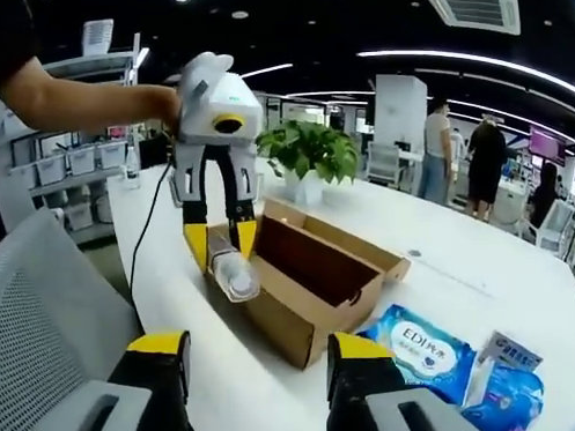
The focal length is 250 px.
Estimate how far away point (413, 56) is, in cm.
327.3
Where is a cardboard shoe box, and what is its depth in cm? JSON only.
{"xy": [321, 274], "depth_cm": 41.3}
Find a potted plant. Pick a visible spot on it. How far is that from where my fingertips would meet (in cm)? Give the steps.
Where the fingertips would meet: pixel (278, 319), depth: about 12.8 cm
Potted plant: pixel (315, 154), depth: about 76.8 cm
Ahead = object depth - fingertip depth = 76.8 - 12.8 = 64.0 cm
Right of the fingertips: about 17.6 cm
Down from the fingertips: about -27.0 cm
Total distance = sqrt(ahead^2 + right^2 + down^2) = sqrt(64.0^2 + 17.6^2 + (-27.0)^2) = 71.7 cm
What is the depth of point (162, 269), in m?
0.48
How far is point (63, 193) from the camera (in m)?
2.27
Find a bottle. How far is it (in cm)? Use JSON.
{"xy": [236, 275], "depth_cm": 18.3}
